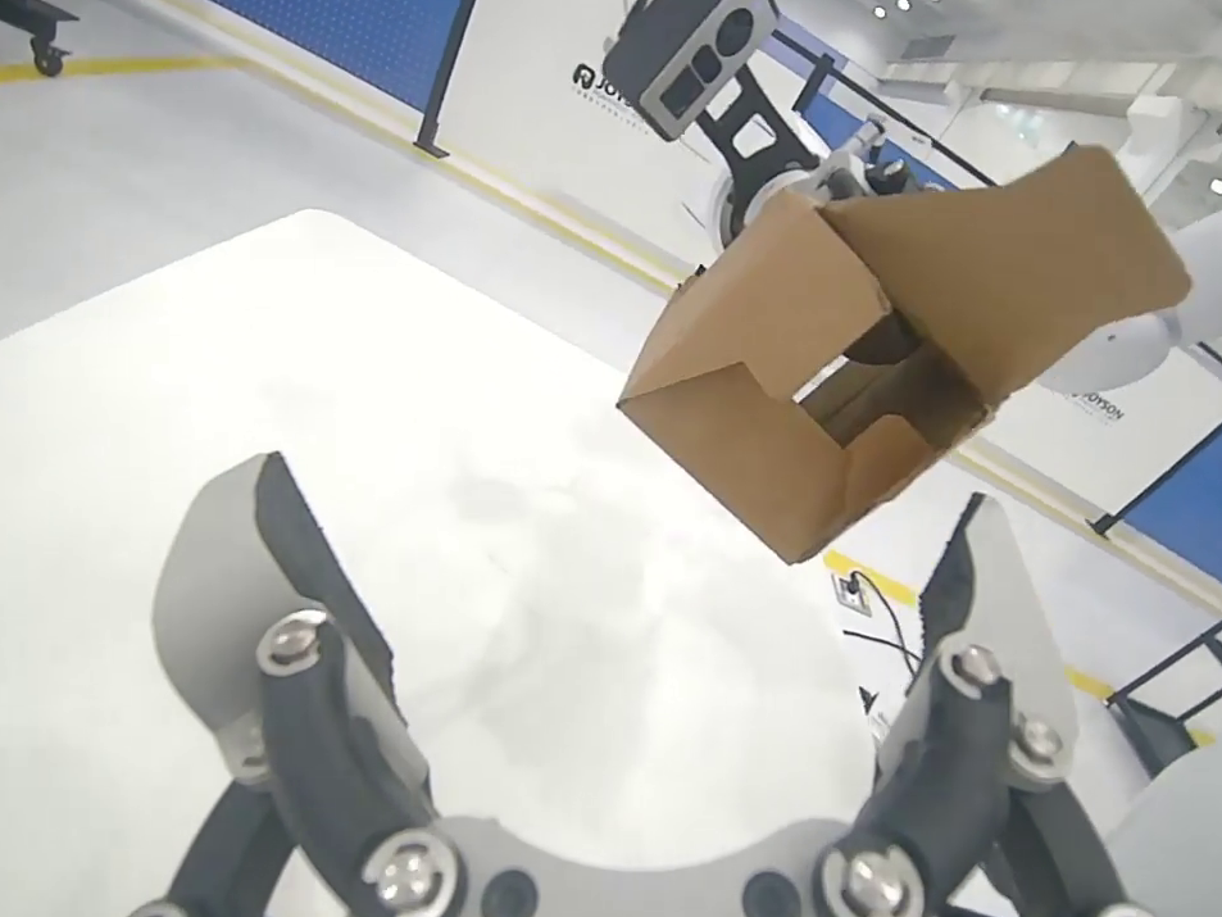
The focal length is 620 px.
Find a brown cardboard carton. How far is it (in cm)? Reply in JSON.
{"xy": [1000, 277], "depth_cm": 13.9}
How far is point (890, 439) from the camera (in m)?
0.19
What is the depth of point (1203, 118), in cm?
427.6
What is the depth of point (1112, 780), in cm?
173.8
